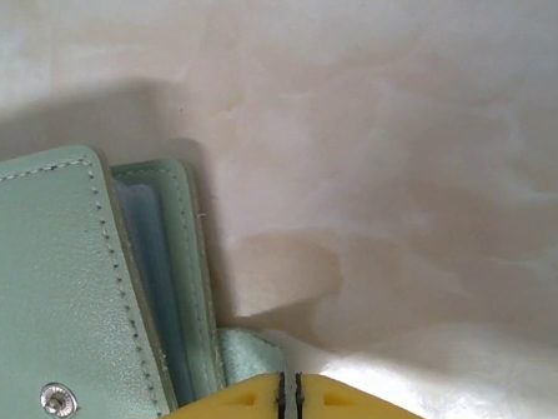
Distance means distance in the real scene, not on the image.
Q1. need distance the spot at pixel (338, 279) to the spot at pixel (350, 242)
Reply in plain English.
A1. Straight line: 9 millimeters.

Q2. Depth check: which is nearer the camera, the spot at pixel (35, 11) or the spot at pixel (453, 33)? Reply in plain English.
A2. The closer one is the spot at pixel (453, 33).

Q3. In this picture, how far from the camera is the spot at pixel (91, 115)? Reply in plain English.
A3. Close to 115 millimeters.

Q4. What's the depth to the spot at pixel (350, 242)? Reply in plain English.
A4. About 105 millimeters from the camera.

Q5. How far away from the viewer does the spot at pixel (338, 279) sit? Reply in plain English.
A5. The spot at pixel (338, 279) sits about 107 millimeters away.

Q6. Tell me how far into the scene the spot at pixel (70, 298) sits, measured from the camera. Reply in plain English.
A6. The spot at pixel (70, 298) sits about 100 millimeters away.

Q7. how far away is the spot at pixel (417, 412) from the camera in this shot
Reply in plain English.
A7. I'd estimate 108 millimeters.

